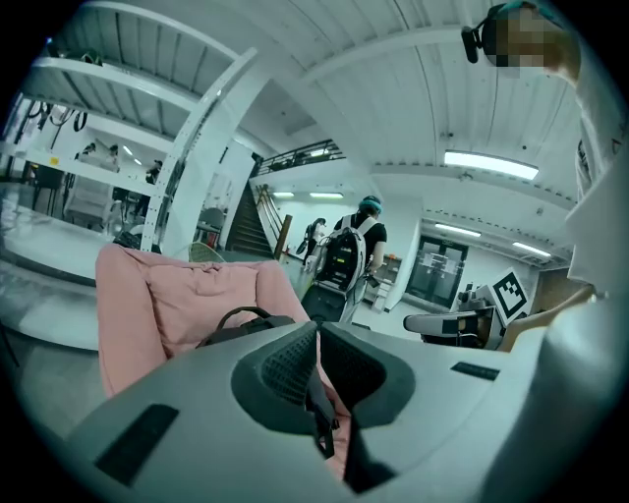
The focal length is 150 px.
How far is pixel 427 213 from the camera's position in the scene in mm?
3580

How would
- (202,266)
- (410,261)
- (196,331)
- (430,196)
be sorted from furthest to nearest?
(410,261), (430,196), (202,266), (196,331)

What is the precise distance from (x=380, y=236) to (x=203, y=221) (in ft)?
8.17

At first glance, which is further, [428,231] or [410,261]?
[428,231]

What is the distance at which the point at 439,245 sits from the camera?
4.49 metres

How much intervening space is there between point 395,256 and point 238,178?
13.267ft

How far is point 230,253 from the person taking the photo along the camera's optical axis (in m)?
2.85

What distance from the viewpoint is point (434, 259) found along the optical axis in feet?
14.90

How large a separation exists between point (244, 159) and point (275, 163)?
2.77 m

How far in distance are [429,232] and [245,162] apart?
602.6cm

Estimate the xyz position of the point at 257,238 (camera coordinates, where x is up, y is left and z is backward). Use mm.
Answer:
(266, 1673, -4087)

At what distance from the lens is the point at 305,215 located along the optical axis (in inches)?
195.07

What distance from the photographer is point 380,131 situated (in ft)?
5.69

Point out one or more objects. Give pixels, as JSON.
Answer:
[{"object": "strap", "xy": [319, 418]}]

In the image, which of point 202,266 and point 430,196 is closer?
point 202,266

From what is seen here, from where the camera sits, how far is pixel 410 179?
2.53m

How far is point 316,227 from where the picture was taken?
380.9cm

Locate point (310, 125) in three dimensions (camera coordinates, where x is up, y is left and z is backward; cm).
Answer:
(515.6, 25.9, -519.5)
